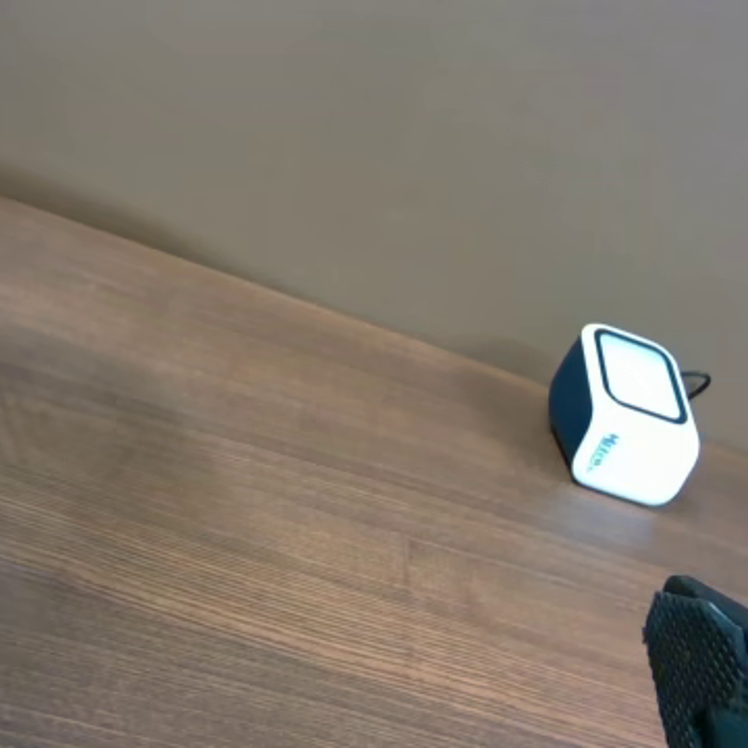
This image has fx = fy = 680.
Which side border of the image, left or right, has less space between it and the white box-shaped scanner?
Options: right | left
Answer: right
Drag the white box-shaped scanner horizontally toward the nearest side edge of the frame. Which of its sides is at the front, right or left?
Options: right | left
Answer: right
